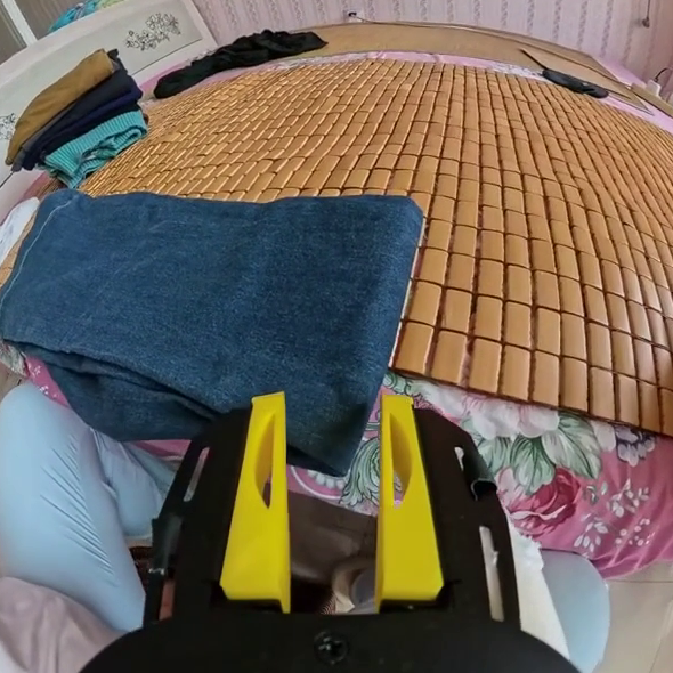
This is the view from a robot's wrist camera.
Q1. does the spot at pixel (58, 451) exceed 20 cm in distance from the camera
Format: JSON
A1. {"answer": true}

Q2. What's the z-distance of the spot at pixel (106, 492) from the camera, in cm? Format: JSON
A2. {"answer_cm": 36.2}

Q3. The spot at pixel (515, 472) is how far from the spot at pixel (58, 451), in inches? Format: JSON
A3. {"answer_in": 20.7}

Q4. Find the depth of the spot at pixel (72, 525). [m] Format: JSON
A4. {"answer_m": 0.274}

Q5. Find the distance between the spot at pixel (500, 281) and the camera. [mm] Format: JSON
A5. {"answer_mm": 255}

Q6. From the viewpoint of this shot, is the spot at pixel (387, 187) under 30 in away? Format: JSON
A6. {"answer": true}

